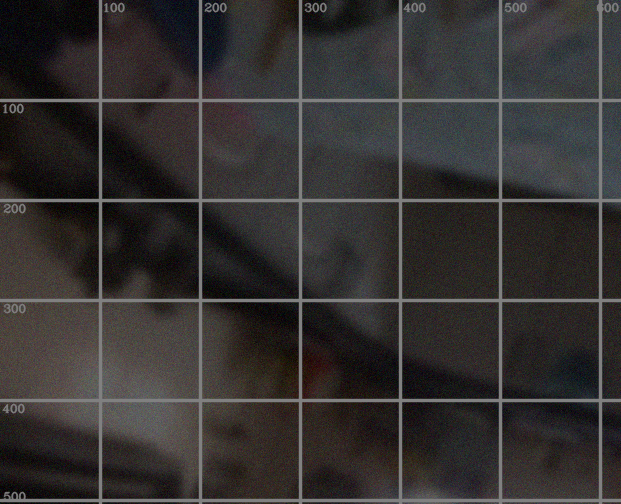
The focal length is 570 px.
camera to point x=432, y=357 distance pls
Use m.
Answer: 1.67
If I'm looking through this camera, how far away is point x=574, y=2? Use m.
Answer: 0.36
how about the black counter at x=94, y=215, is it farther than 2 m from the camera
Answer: no
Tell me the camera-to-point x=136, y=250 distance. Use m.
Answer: 1.32
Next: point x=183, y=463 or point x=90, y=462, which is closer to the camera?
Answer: point x=90, y=462
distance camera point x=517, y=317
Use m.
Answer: 1.60
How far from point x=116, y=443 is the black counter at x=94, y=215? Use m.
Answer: 0.83
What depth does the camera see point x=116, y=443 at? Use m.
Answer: 1.62
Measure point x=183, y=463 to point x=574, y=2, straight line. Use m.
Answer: 1.93
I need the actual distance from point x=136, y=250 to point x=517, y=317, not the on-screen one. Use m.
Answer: 1.08
